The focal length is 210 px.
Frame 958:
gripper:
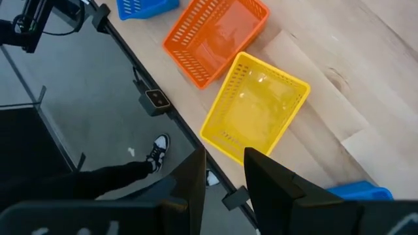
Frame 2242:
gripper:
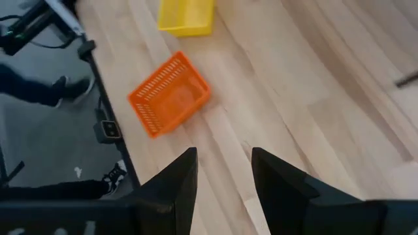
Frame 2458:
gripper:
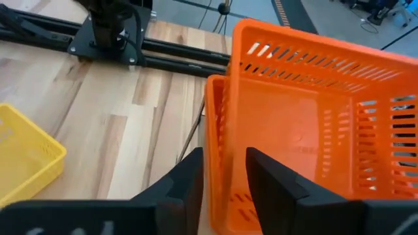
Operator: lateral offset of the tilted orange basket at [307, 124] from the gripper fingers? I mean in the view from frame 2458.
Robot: 8.3 cm to the right
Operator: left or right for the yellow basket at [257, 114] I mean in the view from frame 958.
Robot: Right
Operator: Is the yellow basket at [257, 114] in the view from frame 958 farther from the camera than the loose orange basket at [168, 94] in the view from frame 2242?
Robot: Nope
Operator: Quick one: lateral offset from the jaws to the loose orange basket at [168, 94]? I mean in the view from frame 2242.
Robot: 9.8 cm to the left
